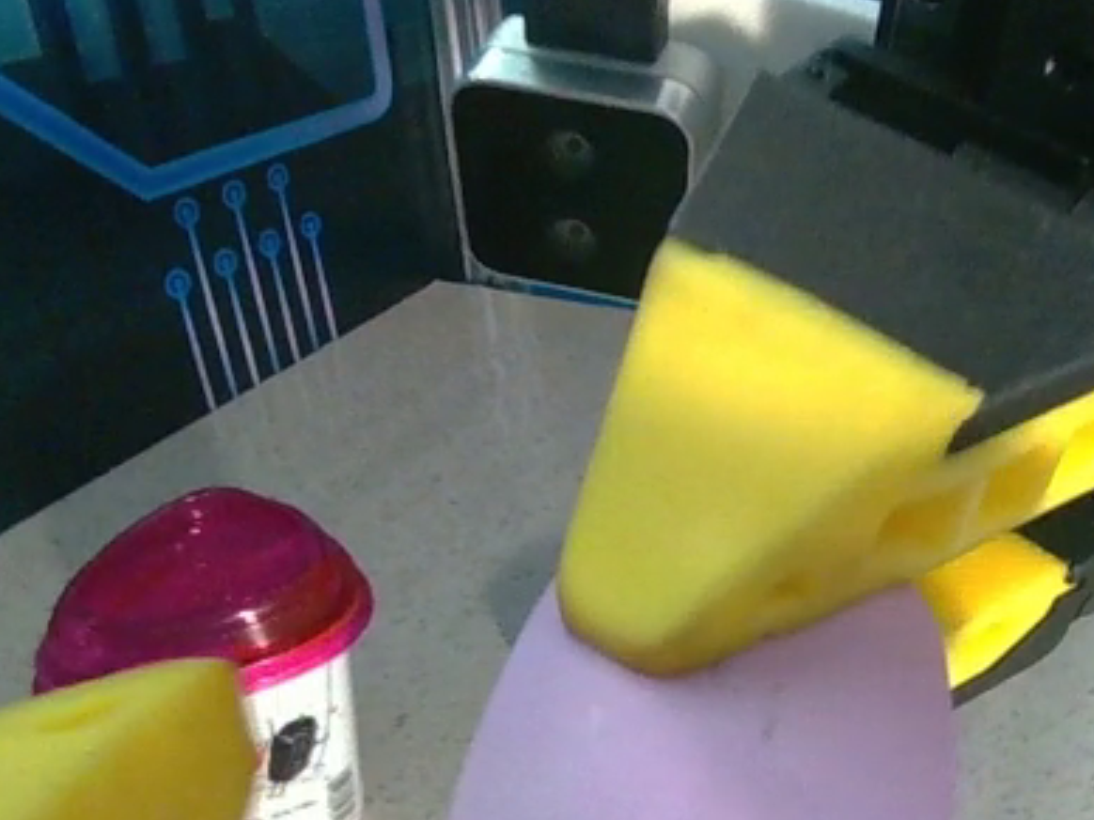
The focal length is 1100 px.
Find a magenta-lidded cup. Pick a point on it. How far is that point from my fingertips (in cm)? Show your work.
Where the fingertips would meet: at (722, 731), depth ≈ 9.3 cm
Magenta-lidded cup: at (235, 576), depth ≈ 34.6 cm
Forward = object depth − fingertip depth = 34.6 − 9.3 = 25.3 cm
Right of the fingertips ≈ -15.1 cm
Down from the fingertips ≈ 4.4 cm
Straight-line distance = √(forward² + right² + down²) = √(25.3² + (-15.1)² + 4.4²) = 29.8 cm
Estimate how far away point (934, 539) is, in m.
0.11
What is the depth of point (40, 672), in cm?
32.4
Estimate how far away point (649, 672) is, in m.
0.10
